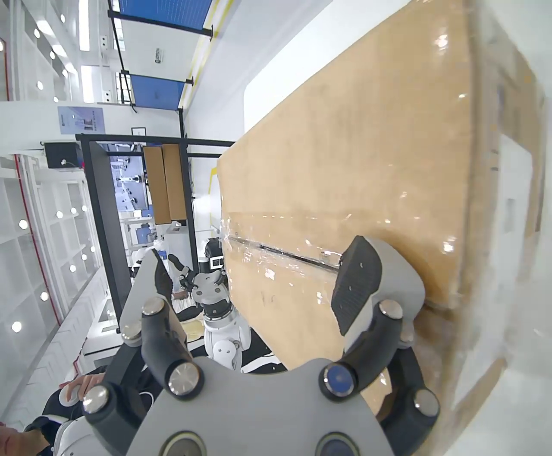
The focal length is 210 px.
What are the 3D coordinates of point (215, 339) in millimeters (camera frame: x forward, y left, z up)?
(456, 126, -250)

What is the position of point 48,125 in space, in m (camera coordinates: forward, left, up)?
(2.534, 2.994, 1.323)

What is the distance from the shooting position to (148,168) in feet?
2.492

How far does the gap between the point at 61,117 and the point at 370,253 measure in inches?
159.70

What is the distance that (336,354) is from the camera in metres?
0.144

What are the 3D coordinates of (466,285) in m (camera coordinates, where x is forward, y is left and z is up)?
(0.089, -0.086, -0.027)

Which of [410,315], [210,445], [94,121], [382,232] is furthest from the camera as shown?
[94,121]

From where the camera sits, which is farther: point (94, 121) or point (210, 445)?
point (94, 121)

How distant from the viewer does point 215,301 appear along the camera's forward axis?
426 mm

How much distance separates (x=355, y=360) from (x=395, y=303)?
0.084ft

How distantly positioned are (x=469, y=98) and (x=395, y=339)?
9.2 cm

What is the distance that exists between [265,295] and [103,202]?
2.700ft

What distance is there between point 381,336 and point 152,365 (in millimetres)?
70

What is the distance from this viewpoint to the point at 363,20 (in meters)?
0.257

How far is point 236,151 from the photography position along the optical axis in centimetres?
25.2

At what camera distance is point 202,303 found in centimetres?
43.5

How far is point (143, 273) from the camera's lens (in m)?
0.094

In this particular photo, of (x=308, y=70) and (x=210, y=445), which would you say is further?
(x=308, y=70)

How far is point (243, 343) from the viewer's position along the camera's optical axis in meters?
0.476

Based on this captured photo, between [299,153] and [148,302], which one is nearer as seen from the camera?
[148,302]

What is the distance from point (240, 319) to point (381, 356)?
45.9 centimetres

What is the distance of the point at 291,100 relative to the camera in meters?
0.156

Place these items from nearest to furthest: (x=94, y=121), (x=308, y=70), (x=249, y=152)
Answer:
(x=249, y=152)
(x=308, y=70)
(x=94, y=121)
